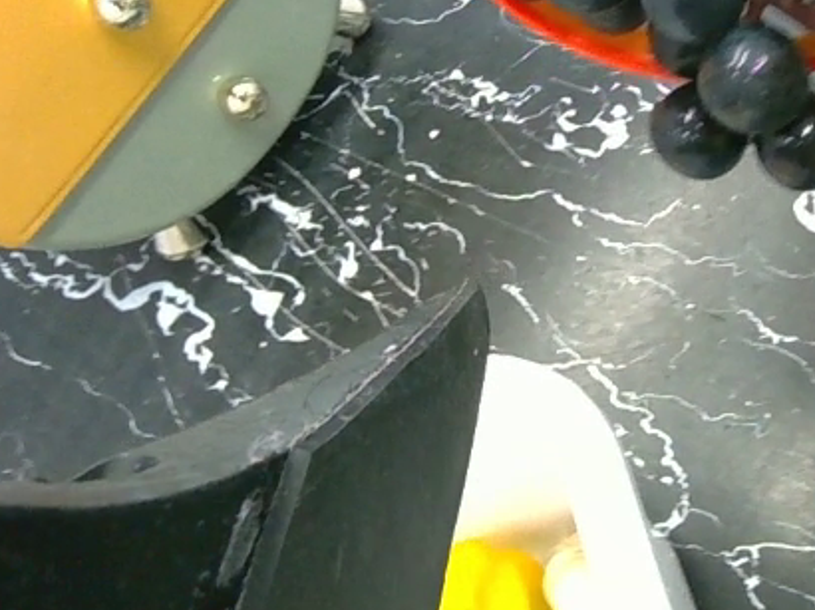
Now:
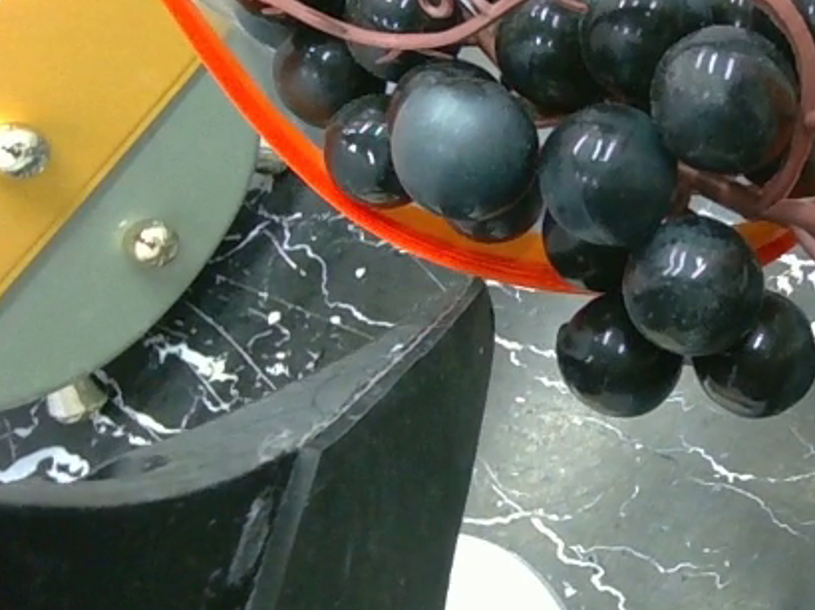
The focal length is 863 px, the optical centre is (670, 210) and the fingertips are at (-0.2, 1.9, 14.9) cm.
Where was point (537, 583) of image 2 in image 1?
[588, 405]
